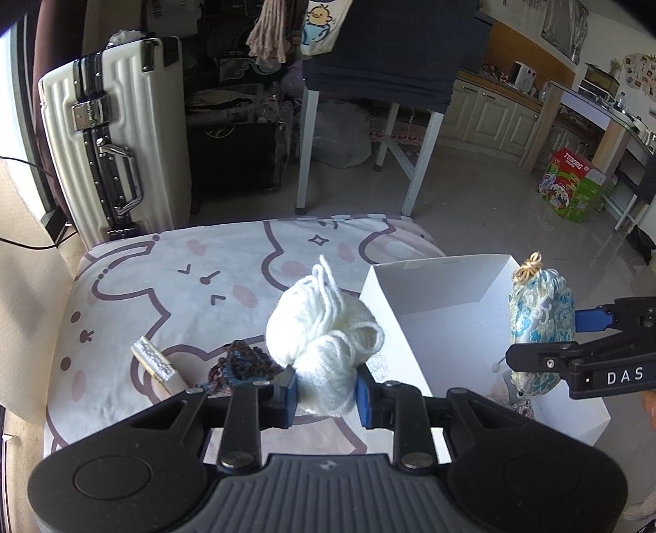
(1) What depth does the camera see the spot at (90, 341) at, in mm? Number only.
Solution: 356
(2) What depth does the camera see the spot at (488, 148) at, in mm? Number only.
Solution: 1629
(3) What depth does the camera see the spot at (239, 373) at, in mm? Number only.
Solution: 314
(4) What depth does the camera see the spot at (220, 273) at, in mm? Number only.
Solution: 470
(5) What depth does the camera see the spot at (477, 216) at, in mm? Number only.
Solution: 1071
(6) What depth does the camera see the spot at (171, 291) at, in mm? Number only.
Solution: 432
